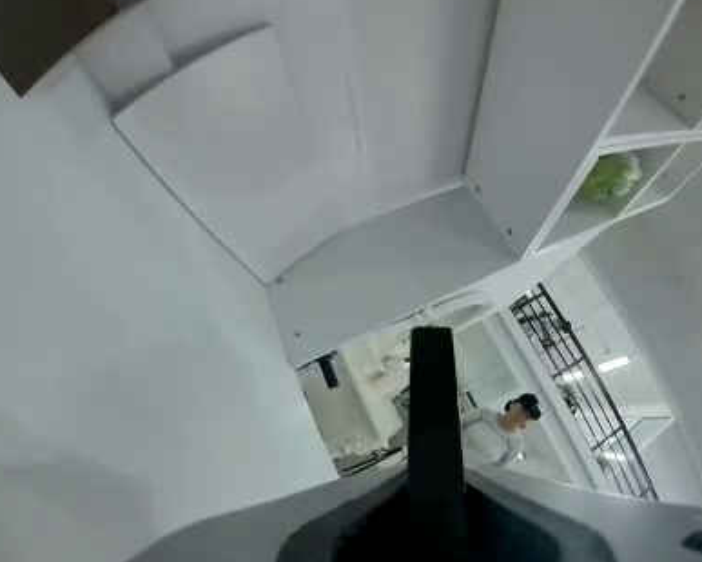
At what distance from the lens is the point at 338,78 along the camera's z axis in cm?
35.4

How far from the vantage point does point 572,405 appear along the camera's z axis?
299.6 cm

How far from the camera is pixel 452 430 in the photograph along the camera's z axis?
0.083m

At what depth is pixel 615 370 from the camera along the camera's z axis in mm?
3145

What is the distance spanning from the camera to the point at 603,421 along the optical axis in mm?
2758

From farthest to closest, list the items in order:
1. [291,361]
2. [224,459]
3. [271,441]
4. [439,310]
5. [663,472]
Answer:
[663,472] > [439,310] > [291,361] > [271,441] > [224,459]

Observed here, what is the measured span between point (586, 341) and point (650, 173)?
4908 millimetres

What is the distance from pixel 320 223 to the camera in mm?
561

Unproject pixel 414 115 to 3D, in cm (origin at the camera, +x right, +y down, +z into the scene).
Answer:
(9.4, -28.8, 43.8)

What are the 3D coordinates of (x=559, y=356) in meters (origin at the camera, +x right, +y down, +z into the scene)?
(3.205, 1.120, 3.334)

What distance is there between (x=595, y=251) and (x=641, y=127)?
491.9 centimetres

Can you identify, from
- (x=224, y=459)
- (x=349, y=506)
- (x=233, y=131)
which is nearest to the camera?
(x=349, y=506)

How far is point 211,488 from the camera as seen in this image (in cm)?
17.3

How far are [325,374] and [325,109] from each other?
1.759 ft

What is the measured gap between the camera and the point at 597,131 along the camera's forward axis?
229 millimetres

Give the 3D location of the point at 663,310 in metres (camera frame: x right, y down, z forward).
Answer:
(4.623, 0.262, 2.438)

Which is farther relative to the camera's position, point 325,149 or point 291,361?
point 291,361

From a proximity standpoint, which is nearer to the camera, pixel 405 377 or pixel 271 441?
pixel 271 441

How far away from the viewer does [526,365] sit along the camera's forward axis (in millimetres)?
3271

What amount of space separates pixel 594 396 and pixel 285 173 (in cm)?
489.6

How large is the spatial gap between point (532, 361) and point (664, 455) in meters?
3.022

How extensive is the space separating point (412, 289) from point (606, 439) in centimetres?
470.2

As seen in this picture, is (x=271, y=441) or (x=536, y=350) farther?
(x=536, y=350)
